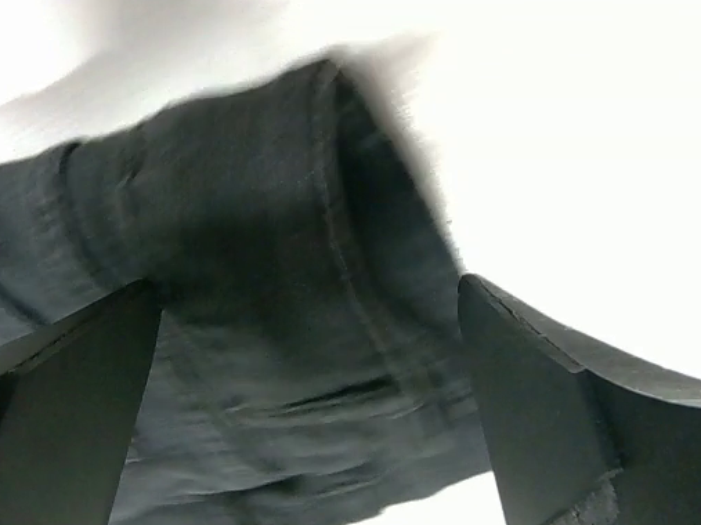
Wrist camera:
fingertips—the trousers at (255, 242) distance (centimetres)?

1.9cm

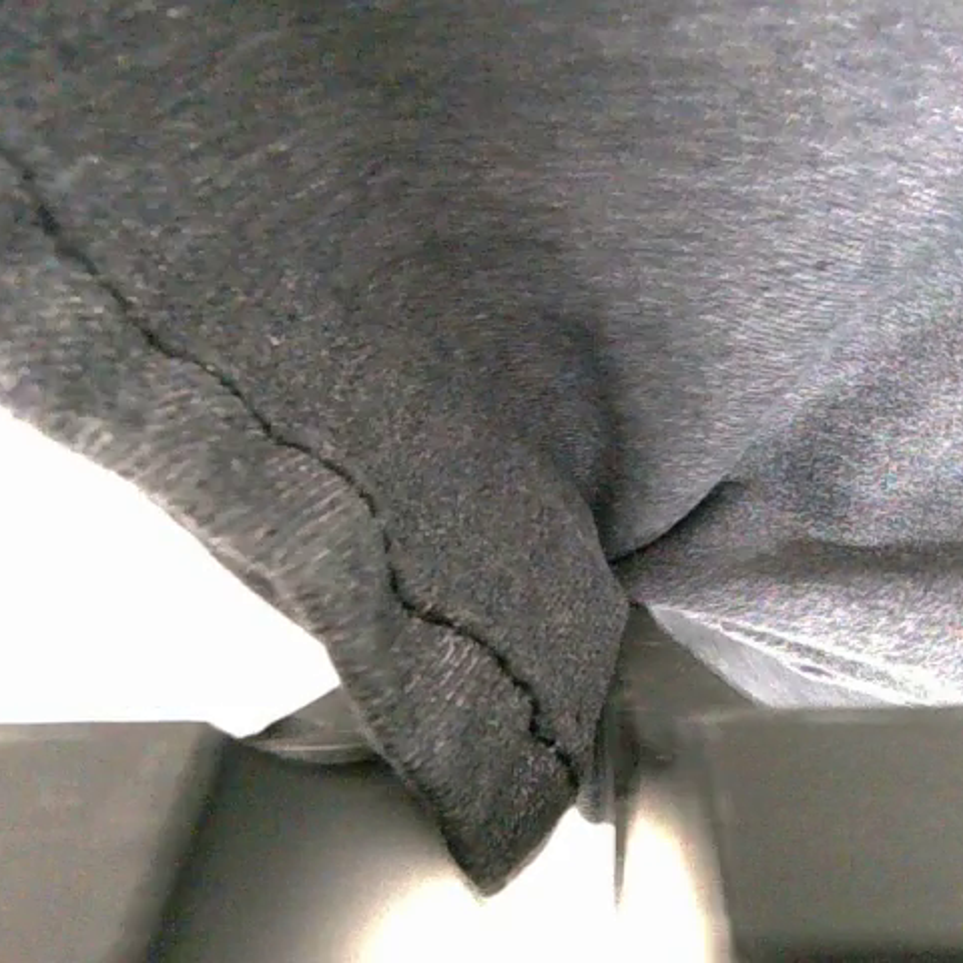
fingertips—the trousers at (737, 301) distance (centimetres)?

6.5cm

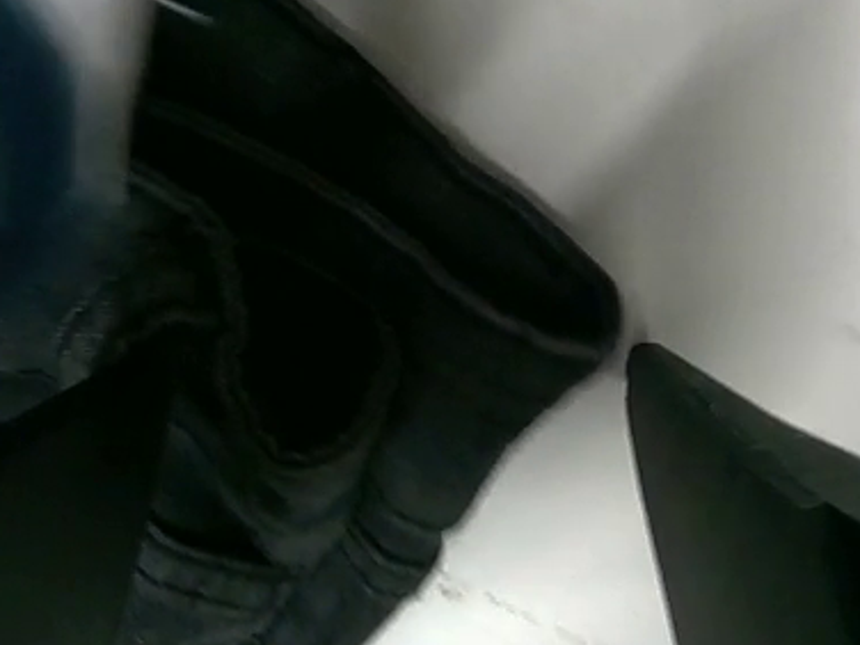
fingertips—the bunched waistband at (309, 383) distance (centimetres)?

2.7cm

